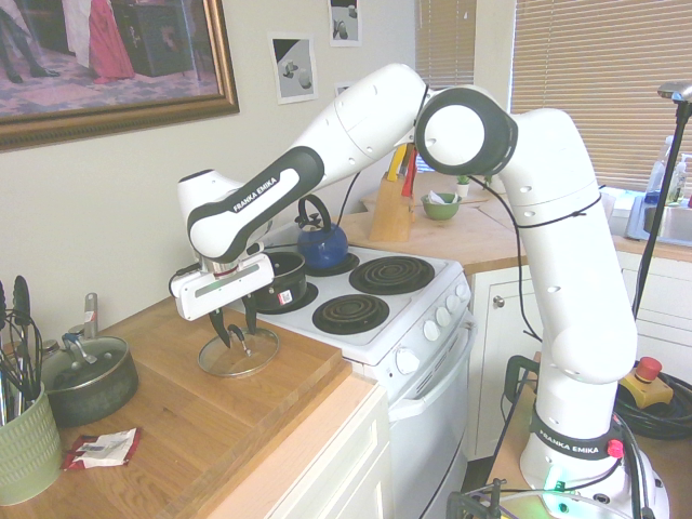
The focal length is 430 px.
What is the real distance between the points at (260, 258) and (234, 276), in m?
0.06
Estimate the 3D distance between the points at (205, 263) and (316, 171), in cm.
31.2
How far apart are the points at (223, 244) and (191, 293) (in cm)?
18.4
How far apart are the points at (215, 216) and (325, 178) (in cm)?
17.6
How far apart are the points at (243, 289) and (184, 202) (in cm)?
20.8
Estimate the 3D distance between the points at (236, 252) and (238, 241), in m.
0.02
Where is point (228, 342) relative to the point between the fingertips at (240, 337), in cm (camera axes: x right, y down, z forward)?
-1.7, 0.3, -2.9
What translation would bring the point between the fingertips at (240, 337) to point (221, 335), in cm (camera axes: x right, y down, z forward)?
-3.0, -1.1, -3.8
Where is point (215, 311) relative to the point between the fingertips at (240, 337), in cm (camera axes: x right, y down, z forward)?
-3.3, -6.2, -6.3
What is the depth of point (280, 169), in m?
0.61
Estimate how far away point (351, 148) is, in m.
0.61
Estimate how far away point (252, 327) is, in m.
0.91
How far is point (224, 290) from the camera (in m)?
0.84
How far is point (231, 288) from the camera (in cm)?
84.6
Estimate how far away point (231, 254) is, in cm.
67.4
